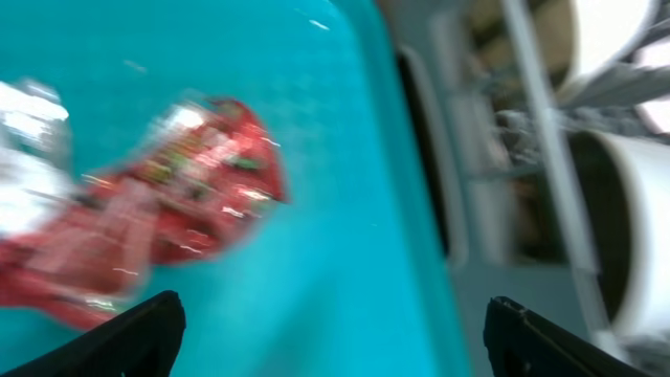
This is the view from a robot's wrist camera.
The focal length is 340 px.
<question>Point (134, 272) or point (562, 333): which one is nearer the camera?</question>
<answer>point (562, 333)</answer>
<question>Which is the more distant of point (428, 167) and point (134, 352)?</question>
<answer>point (428, 167)</answer>
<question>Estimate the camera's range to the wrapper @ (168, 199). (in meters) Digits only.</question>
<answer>0.14</answer>
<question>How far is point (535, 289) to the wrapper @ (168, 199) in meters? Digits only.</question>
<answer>0.20</answer>
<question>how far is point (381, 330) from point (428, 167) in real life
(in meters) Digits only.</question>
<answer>0.11</answer>
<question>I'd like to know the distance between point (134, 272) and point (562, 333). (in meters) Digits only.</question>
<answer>0.15</answer>
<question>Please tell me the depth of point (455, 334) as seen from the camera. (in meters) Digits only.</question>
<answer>0.22</answer>
